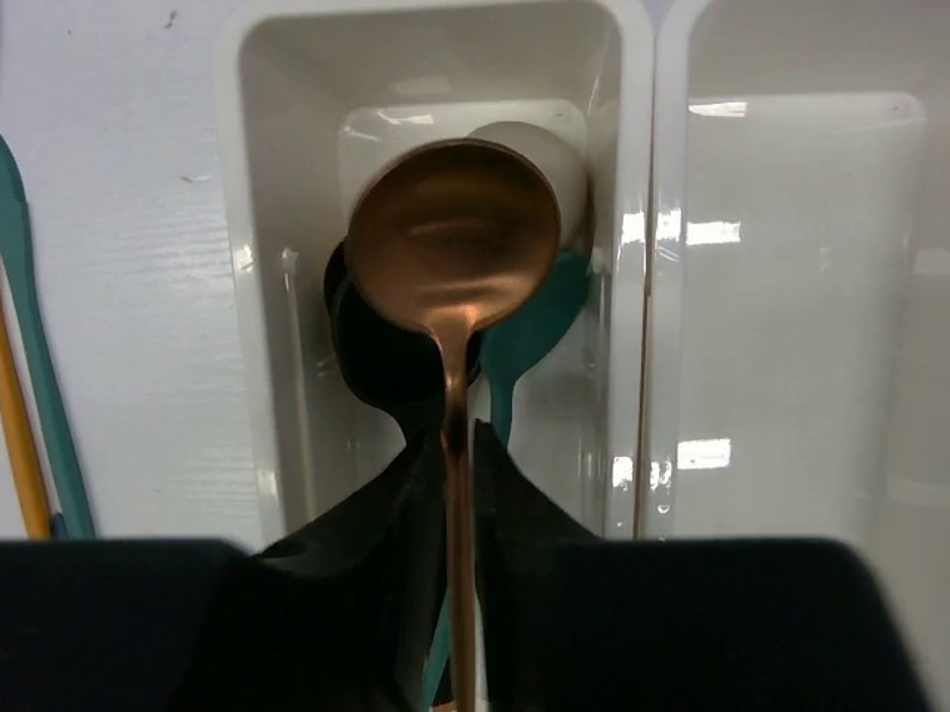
If this photo were flipped left-to-right, would the teal spoon at pixel (15, 214) be to the left or right of the copper spoon at pixel (456, 226)?
=> right
If the camera may only move in a straight line, which of the copper spoon at pixel (456, 226) or the teal spoon at pixel (15, 214) is the shorter trip to bump?
=> the copper spoon
Between saying the teal spoon at pixel (15, 214) is on the photo's right and saying it is on the photo's left, which is accurate, the first or the second?
=> the second
